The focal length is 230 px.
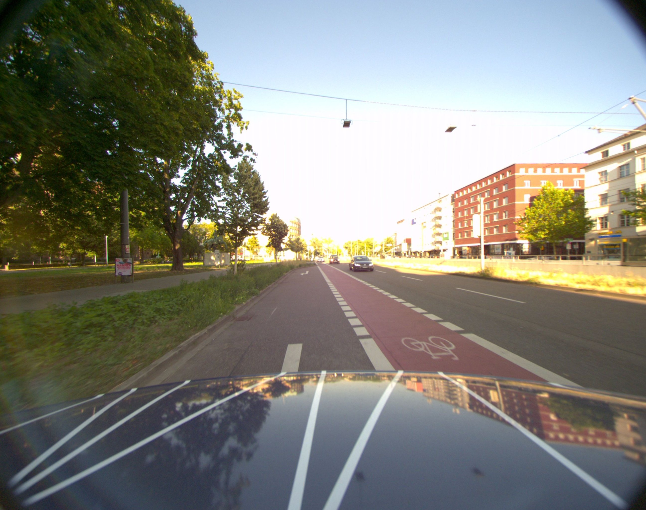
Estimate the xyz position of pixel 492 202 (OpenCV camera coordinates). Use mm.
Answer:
(40226, -13190, 54364)

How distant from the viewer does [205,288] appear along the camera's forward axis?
27.8 feet

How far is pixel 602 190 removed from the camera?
3354cm

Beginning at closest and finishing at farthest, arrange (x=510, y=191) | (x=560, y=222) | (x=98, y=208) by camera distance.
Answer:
(x=98, y=208), (x=560, y=222), (x=510, y=191)

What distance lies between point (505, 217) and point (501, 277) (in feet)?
168

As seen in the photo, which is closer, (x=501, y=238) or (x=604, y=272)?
(x=604, y=272)

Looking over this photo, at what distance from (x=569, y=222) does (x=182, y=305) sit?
47.1 metres

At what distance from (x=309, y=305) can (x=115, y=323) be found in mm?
4954

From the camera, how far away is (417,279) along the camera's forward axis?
14027mm

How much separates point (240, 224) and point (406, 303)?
928cm

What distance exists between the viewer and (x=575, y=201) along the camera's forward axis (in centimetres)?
3305

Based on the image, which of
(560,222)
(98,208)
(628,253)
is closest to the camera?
(628,253)

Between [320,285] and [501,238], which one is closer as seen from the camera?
[320,285]

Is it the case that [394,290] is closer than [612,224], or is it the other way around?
[394,290]

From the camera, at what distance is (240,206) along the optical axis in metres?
12.9

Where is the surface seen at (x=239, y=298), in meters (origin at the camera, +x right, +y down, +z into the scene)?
(-2.79, 1.37, 7.49)

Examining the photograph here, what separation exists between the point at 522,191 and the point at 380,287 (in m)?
55.5

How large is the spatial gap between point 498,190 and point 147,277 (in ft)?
219

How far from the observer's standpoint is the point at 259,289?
1007cm

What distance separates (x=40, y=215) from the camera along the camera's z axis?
1464 centimetres

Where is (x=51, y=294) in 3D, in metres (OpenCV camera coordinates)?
(-10.39, 1.43, 8.65)

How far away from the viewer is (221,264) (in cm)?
3049

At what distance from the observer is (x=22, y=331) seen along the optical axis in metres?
3.91
